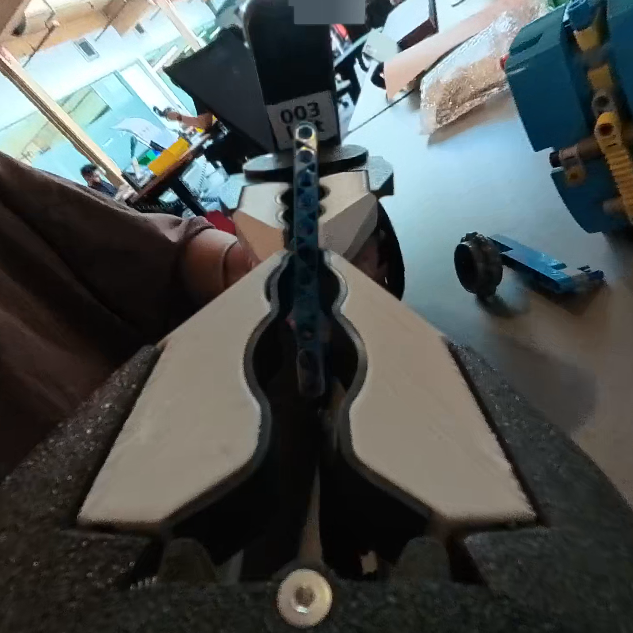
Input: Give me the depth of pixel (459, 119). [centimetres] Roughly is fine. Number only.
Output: 51
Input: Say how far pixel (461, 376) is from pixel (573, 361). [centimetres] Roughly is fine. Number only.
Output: 16
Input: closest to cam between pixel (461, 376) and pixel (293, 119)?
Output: pixel (461, 376)
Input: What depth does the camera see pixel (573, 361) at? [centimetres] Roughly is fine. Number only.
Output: 22
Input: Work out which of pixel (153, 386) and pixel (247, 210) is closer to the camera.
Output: pixel (153, 386)
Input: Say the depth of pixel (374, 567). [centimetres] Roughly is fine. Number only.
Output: 21
